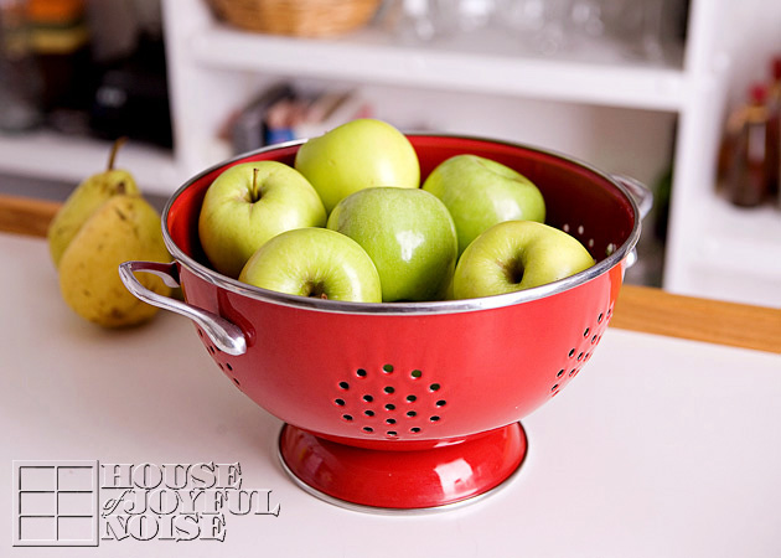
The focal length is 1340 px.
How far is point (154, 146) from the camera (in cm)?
184.7
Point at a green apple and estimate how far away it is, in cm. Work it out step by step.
Position in the image: (314, 267)
Edge pixels: (249, 258), (378, 275)
Size in the image = √((378 - 249)² + (275 - 258)²) = 130 px
True size ≈ 6.9 cm
Distance = focal length × true size / size in the image = 1340 × 6.9 / 130 = 71.1 cm
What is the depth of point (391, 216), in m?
0.76
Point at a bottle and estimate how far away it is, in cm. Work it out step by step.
Position in the image: (751, 153)
Edge pixels: (745, 206), (759, 83)
Size in the image = √((759 - 745)² + (206 - 83)²) = 124 px
True size ≈ 14.8 cm
Distance = focal length × true size / size in the image = 1340 × 14.8 / 124 = 159.9 cm
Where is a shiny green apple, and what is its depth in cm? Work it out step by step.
Position in the image: (517, 259)
Edge pixels: (454, 274), (583, 246)
Size in the image = √((583 - 454)² + (274 - 246)²) = 132 px
True size ≈ 7.2 cm
Distance = focal length × true size / size in the image = 1340 × 7.2 / 132 = 73.1 cm
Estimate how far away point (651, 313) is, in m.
0.92
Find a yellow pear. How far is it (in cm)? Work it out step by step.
Position in the image: (105, 257)
Edge pixels: (93, 321), (135, 195)
Size in the image = √((135 - 93)² + (321 - 195)²) = 133 px
True size ≈ 8.9 cm
Distance = focal length × true size / size in the image = 1340 × 8.9 / 133 = 89.7 cm
